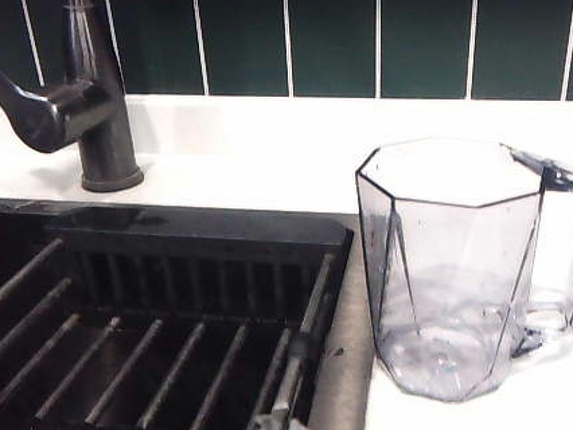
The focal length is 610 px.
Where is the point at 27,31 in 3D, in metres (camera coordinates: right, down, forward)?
(-0.229, -0.163, 0.566)

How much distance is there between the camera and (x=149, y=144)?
57.8 centimetres

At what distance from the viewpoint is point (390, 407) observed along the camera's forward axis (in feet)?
0.886

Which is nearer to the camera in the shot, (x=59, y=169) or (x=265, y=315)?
(x=265, y=315)

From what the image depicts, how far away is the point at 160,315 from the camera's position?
1.497 feet

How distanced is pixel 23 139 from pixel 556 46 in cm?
41.0

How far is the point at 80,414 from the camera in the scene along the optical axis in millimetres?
372

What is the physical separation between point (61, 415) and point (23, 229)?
0.165 metres

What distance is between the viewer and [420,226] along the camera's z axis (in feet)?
0.752

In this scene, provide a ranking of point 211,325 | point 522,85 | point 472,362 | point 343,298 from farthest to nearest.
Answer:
point 522,85
point 211,325
point 343,298
point 472,362

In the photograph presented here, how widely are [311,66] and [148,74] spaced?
5.87 inches

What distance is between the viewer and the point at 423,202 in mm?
223

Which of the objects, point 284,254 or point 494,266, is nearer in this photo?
point 494,266

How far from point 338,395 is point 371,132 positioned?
0.301 metres

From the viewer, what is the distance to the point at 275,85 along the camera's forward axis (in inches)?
21.32

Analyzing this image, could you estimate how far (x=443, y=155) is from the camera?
0.277 meters

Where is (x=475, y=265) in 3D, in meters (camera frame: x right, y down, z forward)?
(0.073, 0.020, 0.232)

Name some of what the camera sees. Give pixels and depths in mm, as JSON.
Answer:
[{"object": "mug", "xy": [452, 269], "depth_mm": 235}]
